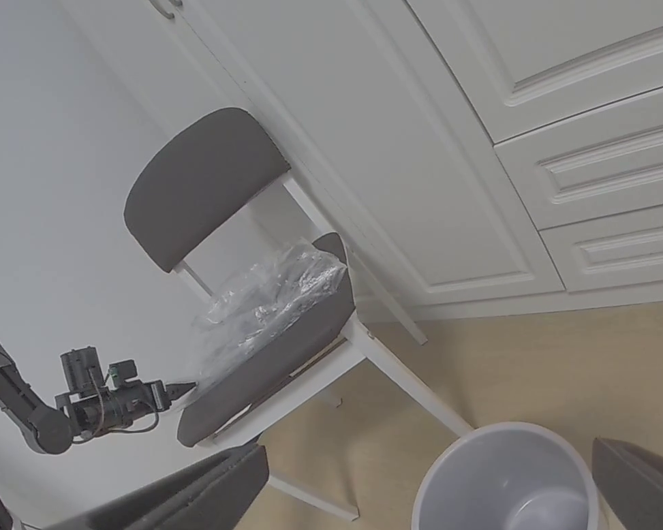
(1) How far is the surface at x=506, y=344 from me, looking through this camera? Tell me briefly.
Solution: Maybe 74.9 cm.
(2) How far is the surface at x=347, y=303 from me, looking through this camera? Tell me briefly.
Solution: Maybe 48.8 cm.
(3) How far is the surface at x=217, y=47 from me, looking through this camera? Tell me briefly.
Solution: Maybe 65.5 cm.
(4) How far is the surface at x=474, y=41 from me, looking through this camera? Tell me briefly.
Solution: Maybe 40.3 cm.
